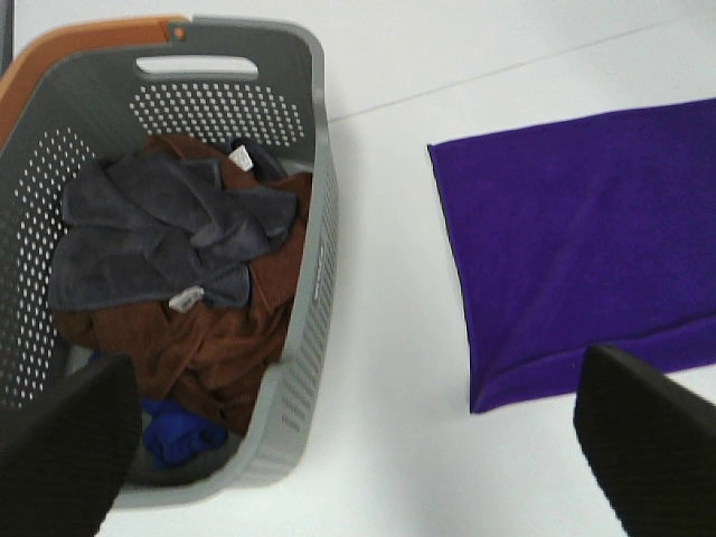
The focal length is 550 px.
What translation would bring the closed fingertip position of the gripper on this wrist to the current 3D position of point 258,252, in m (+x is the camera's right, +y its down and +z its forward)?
(-0.085, -0.025, 0.363)

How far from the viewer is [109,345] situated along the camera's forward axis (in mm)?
490

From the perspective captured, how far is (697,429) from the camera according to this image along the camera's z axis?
0.277 ft

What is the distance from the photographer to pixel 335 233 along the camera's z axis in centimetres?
51.9

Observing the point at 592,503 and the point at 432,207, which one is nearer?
the point at 592,503

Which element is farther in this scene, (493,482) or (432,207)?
(432,207)

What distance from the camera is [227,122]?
1.871ft

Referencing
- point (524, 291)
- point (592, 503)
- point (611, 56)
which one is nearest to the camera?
point (592, 503)

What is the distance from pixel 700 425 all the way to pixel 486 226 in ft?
1.630

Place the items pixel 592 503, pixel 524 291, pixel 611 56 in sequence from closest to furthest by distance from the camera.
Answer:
1. pixel 592 503
2. pixel 524 291
3. pixel 611 56

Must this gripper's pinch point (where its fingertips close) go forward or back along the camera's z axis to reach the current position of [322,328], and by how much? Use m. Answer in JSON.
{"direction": "forward", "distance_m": 0.349}

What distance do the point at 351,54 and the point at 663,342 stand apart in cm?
47.4

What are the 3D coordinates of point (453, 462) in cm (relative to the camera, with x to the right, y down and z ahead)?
(8.3, 18.6, 47.4)

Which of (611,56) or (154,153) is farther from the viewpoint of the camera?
(611,56)

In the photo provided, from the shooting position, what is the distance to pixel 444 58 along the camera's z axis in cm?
67.8

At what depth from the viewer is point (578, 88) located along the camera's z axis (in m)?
0.638

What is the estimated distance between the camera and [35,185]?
18.91 inches

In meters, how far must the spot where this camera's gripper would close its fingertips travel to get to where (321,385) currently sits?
0.408

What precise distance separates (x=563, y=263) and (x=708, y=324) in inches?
5.18

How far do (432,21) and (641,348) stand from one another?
0.459 metres

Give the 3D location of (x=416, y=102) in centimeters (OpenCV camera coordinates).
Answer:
(7.1, -16.8, 65.3)

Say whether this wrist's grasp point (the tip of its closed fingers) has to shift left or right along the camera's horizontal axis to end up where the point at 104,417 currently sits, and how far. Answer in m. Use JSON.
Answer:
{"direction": "left", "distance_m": 0.047}

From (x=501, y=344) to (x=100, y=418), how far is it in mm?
454

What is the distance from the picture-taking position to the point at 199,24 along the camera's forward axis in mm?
454

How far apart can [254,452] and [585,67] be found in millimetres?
569

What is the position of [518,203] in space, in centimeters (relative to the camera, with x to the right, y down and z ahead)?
(17.0, -4.4, 58.1)

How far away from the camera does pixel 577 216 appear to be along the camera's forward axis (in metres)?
0.564
